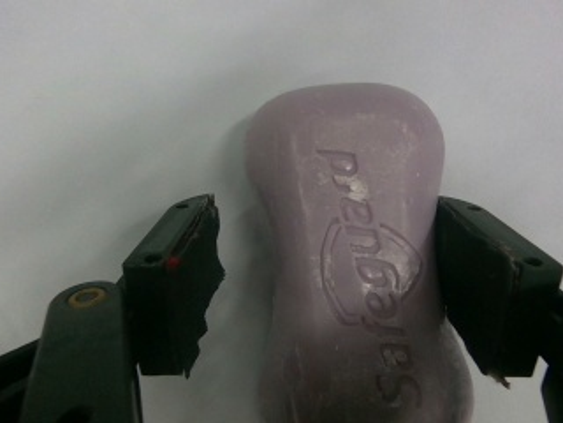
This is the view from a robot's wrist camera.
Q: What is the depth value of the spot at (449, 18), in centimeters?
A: 12.0 cm
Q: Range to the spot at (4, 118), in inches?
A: 4.7 in
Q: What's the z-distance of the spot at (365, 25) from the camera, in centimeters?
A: 12.0 cm
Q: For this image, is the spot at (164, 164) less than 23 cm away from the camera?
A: Yes
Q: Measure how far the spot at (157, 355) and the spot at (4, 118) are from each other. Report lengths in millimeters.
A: 97 mm
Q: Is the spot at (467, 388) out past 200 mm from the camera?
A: No
